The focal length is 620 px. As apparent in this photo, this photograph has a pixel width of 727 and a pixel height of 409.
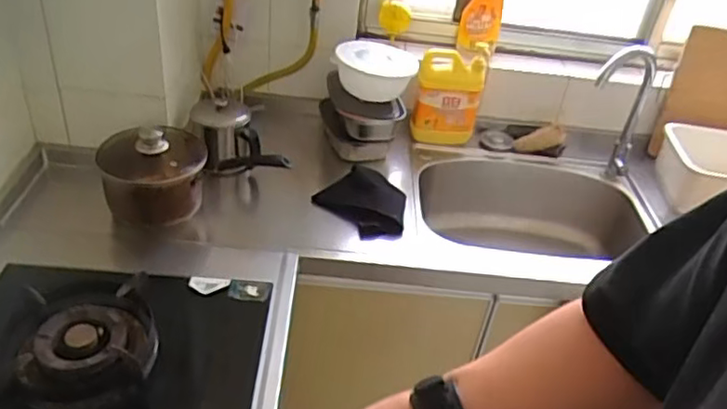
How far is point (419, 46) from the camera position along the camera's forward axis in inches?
65.35

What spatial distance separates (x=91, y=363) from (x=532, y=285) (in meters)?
0.78

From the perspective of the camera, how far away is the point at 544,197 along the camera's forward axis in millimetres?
1628

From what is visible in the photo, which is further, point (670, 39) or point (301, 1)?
point (670, 39)

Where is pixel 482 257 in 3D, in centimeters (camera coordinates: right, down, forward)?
(23.8, 10.7, 123.7)

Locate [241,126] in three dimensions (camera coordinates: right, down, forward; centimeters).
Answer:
(-25.3, -16.0, 128.0)

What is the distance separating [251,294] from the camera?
1.05 meters

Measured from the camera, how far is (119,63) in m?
1.17

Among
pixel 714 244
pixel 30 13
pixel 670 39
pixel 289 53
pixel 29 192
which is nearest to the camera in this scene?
pixel 714 244

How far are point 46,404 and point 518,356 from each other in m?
0.67

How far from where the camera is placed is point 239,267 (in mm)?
1212

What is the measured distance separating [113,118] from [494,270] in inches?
32.32

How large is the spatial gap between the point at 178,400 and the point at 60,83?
2.878 feet

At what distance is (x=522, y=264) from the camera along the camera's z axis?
1.25 metres

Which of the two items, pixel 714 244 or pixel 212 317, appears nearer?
pixel 714 244

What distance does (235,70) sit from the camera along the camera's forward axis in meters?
1.48

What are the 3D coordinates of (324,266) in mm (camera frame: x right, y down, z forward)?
(-74, 118, 1183)

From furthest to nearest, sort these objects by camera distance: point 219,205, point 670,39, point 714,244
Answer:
1. point 670,39
2. point 219,205
3. point 714,244

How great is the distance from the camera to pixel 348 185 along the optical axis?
1252 millimetres

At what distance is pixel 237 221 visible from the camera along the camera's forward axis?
1.36m

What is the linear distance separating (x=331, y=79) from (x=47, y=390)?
2.734ft

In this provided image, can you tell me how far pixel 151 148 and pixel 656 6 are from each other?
5.087 ft

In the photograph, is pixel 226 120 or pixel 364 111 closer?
pixel 226 120
